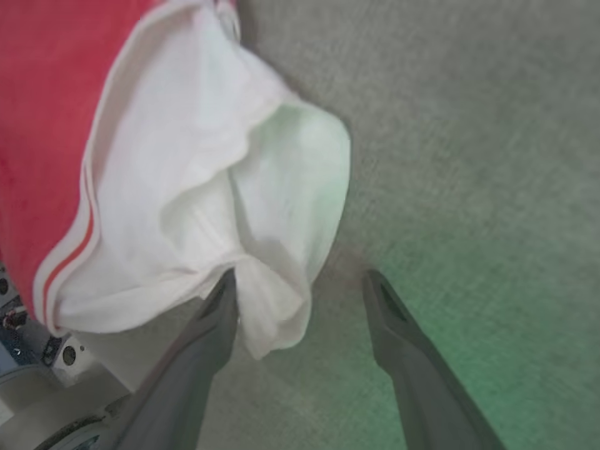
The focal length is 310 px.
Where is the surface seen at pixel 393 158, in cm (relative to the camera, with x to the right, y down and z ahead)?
(3.1, -2.2, 10.3)

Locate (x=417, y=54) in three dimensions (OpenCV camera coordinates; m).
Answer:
(0.036, -0.052, 0.093)

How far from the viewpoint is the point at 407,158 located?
10.2cm

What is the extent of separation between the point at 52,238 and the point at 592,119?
0.20 meters

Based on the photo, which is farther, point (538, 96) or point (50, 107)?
point (50, 107)

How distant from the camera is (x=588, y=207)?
0.289 ft

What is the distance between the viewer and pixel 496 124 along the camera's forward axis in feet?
0.30

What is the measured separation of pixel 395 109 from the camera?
0.10 metres

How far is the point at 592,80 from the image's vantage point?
8.1cm

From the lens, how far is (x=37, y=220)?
0.440ft

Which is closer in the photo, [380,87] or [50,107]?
[380,87]

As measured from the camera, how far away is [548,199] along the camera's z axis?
9.1 centimetres

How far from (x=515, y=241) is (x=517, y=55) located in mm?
54

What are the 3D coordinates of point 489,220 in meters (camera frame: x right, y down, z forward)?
(0.059, -0.001, 0.095)

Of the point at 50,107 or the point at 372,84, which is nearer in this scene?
the point at 372,84

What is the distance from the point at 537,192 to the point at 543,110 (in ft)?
0.08

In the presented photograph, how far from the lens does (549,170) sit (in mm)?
90

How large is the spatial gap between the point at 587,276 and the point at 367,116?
0.08m

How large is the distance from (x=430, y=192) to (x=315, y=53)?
2.39 inches

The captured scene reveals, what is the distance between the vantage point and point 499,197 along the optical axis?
9.5 centimetres
